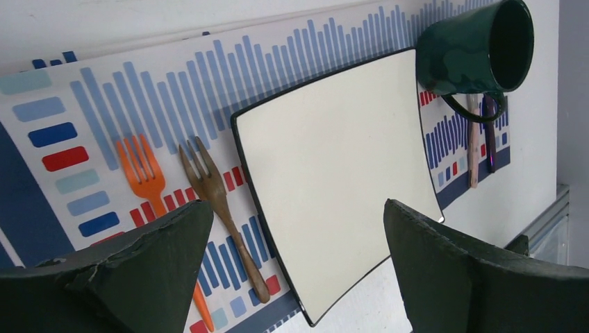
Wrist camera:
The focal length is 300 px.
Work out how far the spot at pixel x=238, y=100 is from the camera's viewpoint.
9.7 inches.
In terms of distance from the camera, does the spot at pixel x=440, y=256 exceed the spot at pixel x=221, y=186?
No.
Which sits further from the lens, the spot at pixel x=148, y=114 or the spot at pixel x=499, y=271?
The spot at pixel x=148, y=114.
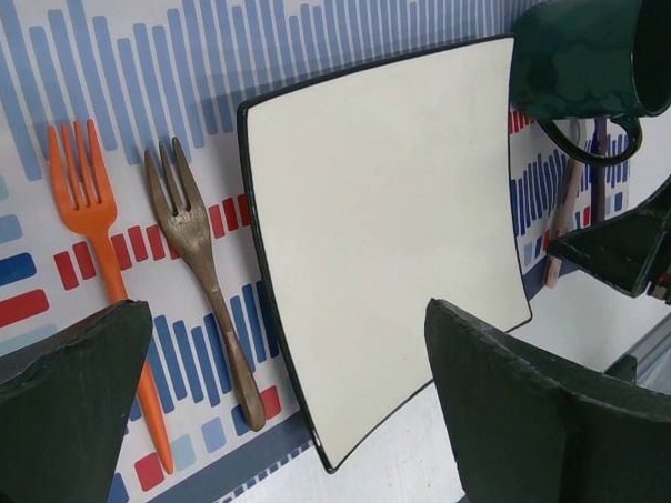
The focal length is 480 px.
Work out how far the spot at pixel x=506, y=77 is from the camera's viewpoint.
13.0 inches.
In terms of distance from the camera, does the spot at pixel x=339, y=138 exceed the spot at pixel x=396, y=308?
No.
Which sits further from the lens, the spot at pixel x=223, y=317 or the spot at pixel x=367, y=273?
The spot at pixel x=367, y=273.
